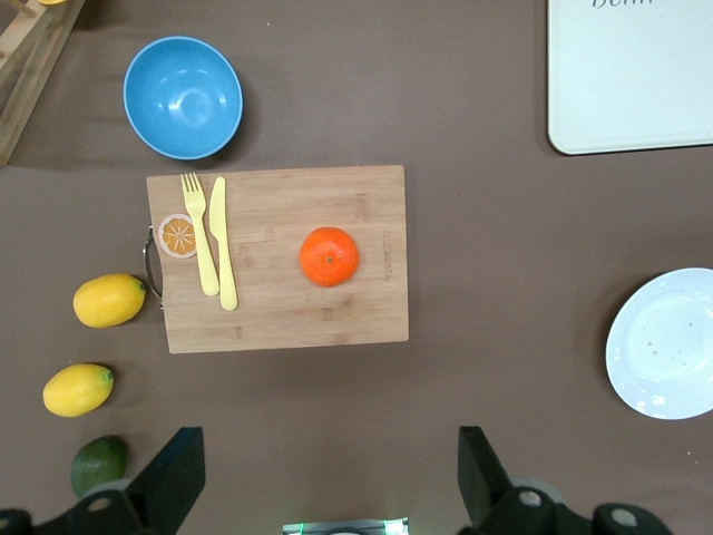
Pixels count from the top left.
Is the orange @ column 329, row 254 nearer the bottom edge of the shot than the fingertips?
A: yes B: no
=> B
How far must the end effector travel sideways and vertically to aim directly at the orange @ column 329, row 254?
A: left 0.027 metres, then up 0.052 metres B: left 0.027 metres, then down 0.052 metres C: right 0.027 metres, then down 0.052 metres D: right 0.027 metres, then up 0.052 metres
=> A
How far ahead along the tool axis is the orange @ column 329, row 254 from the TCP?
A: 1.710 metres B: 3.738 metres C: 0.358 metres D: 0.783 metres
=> C
